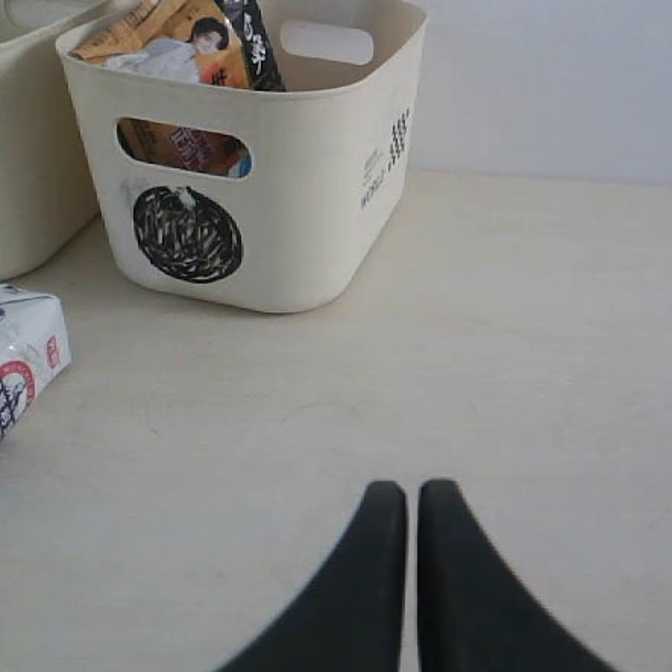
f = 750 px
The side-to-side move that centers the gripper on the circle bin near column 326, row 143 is 4.7 centimetres left.
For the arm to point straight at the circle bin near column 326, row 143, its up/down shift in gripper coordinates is 2.8 centimetres up.
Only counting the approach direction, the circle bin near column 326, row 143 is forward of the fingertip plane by 30.6 centimetres.
